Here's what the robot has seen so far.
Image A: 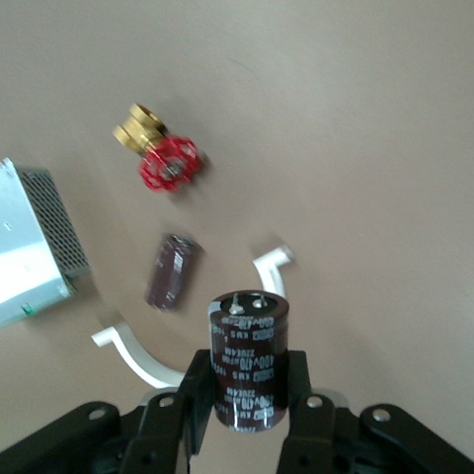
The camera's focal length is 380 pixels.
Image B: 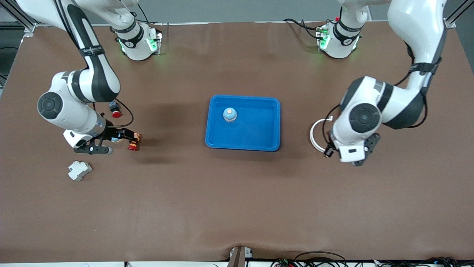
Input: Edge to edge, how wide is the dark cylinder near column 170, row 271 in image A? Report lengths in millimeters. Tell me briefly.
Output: Maybe 33 millimeters.
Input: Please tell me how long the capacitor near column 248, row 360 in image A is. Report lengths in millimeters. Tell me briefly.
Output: About 54 millimeters.
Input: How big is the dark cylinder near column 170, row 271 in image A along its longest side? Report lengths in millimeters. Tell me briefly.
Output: Around 67 millimeters, longest side.
